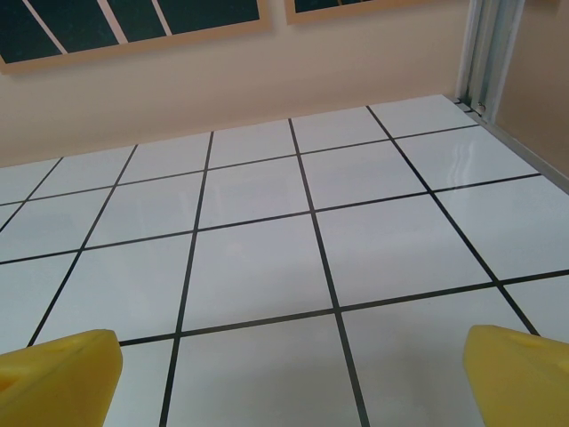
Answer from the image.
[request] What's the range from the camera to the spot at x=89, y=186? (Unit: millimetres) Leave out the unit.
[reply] 384
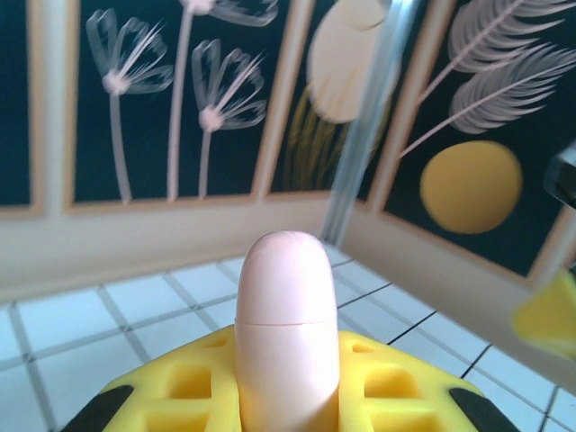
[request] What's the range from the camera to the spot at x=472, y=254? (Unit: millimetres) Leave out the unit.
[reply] 684
